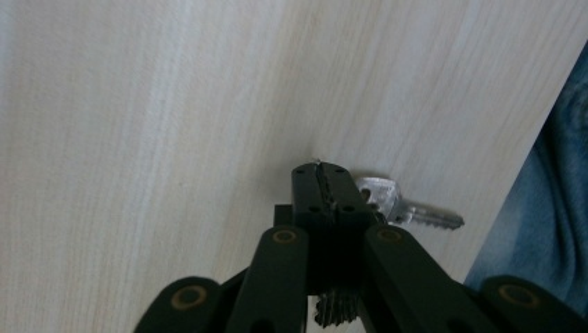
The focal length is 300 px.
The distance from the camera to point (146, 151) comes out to 11.2 cm.
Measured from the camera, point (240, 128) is 11.3 cm away.
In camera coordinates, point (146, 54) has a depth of 10.4 cm.
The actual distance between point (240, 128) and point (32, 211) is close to 8.7 cm.
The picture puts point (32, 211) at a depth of 11.5 cm.
